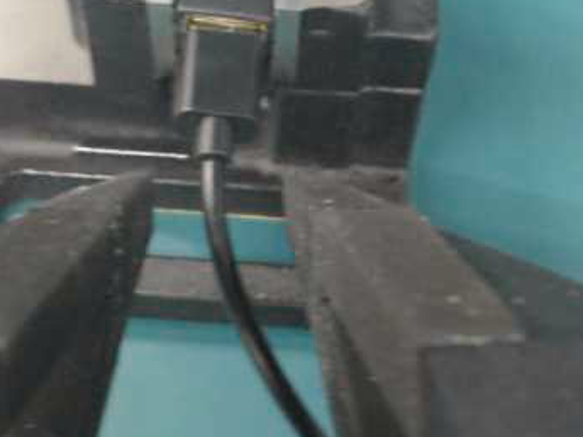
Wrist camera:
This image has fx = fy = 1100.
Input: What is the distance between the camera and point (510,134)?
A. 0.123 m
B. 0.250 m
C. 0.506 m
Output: B.
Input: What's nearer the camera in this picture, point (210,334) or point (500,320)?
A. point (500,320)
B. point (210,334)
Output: A.
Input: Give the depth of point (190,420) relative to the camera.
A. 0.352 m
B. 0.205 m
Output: B.
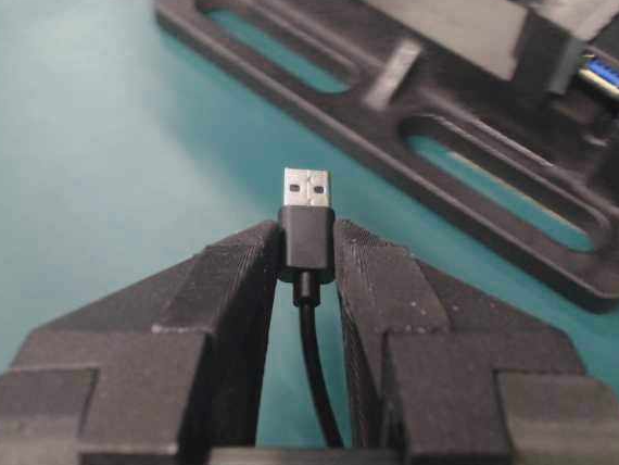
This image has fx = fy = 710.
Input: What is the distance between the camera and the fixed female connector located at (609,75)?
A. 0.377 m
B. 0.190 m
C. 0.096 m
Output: B.
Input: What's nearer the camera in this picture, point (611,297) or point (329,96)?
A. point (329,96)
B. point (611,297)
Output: B.
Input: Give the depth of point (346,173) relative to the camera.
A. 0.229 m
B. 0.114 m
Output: A.
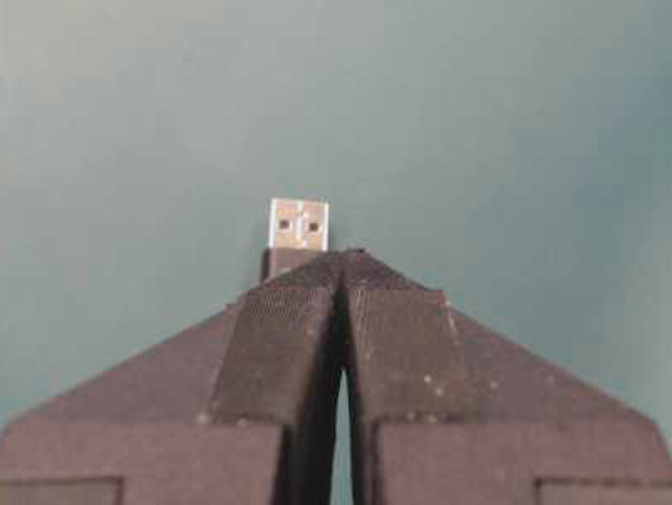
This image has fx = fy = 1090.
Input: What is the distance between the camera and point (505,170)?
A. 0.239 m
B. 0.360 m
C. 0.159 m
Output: A.
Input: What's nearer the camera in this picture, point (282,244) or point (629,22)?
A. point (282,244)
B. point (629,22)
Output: A.
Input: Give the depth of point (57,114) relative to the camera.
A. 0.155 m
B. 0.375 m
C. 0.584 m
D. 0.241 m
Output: D.
